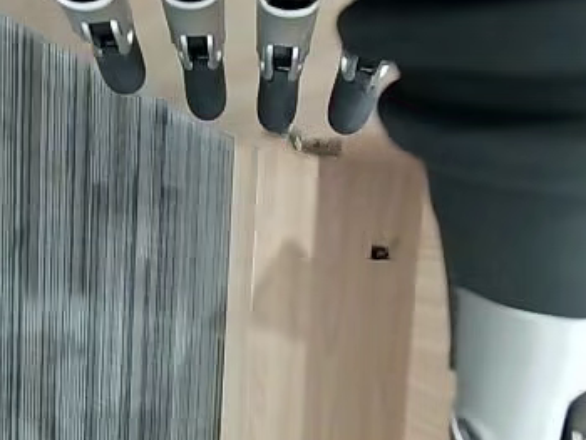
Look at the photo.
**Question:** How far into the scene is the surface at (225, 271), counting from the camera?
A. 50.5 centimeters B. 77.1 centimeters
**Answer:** B.

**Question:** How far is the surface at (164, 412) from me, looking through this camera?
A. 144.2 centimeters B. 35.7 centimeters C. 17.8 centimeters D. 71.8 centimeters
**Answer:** D.

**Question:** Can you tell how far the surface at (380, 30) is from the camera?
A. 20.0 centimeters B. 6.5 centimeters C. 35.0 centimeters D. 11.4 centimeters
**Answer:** B.

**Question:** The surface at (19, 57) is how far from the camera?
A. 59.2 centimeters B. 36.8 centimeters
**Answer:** A.

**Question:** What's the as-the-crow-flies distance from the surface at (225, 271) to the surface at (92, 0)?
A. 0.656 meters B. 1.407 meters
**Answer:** A.

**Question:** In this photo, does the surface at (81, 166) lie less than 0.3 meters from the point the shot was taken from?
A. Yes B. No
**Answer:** B.

